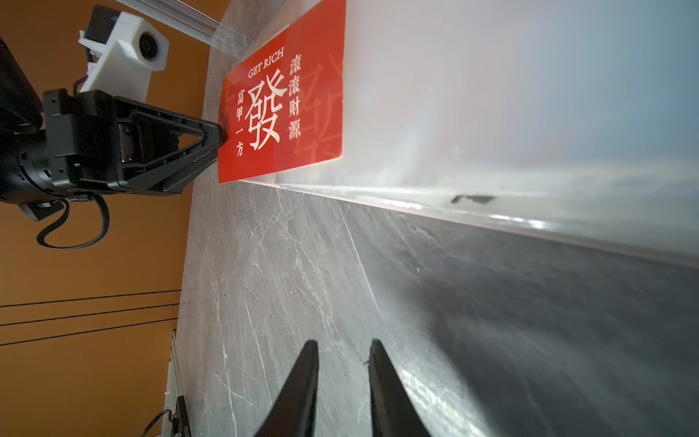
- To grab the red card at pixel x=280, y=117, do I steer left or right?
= left
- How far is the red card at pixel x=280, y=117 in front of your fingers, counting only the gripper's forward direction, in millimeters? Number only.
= 114
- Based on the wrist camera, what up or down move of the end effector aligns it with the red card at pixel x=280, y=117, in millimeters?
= up by 68
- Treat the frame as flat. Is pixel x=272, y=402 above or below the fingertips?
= below
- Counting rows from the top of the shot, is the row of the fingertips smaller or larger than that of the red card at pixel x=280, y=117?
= larger
